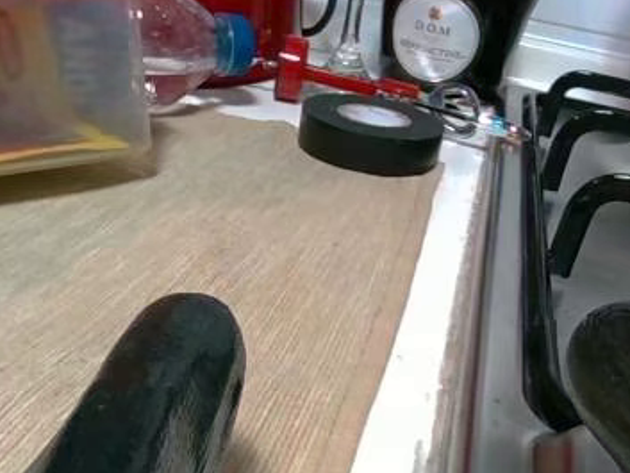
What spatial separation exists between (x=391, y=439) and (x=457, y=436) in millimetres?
16

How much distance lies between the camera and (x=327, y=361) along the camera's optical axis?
191 mm

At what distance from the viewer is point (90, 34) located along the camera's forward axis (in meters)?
0.26

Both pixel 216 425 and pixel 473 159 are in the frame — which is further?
pixel 473 159

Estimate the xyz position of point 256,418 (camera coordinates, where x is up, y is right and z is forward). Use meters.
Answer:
(-0.042, -0.013, 0.164)

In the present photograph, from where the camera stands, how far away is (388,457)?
161 millimetres

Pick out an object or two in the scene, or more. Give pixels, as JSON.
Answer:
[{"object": "clear food container", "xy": [0, 63]}]

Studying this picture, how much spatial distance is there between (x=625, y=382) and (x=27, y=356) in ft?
0.46

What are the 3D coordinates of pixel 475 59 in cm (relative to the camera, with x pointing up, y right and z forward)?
(11.4, 10.6, 47.2)

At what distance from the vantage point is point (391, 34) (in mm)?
484

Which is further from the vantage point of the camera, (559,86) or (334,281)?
(559,86)

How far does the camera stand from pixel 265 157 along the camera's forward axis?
339 mm

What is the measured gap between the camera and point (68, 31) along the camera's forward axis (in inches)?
10.15

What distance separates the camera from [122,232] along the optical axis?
9.63 inches

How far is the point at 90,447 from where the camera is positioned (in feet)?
0.21

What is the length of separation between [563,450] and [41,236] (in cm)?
17.1

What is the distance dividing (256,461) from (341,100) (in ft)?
0.86
